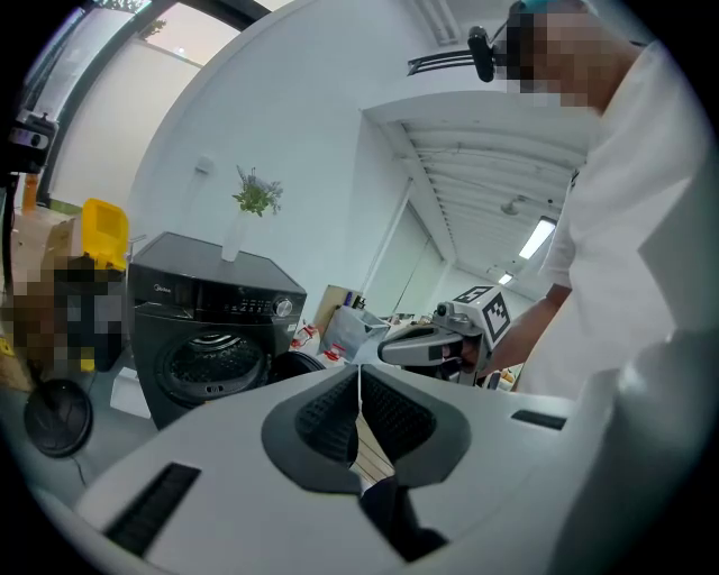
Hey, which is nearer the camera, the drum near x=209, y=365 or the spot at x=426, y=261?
the drum near x=209, y=365
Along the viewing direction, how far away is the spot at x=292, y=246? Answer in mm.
roughly 1265 mm
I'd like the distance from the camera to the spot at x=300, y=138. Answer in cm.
roughly 94 cm
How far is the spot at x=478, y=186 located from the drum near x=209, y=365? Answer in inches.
roughly 118 in
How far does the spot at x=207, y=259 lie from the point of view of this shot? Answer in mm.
roughly 478 mm
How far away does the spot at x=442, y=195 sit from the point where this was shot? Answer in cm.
roughly 239 cm
